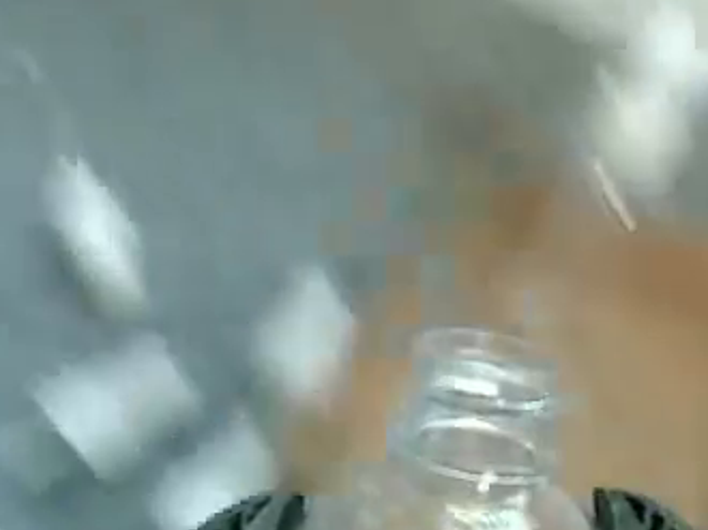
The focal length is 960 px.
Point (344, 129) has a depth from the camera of 0.427 m.
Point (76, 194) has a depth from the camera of 0.394 m.
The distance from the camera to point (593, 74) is 0.463 m.
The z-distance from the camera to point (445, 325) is 0.349 m.
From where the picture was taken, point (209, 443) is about 0.324 m away.
